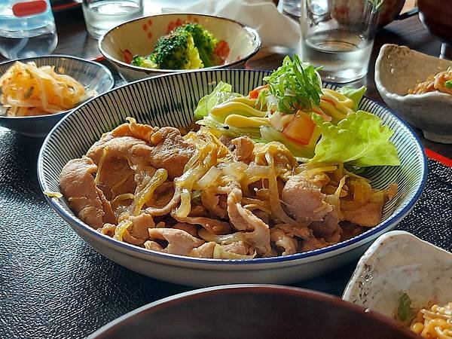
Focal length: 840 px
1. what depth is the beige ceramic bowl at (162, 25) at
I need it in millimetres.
679 millimetres.
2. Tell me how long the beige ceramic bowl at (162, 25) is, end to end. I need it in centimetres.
Looks like 12.6 centimetres.
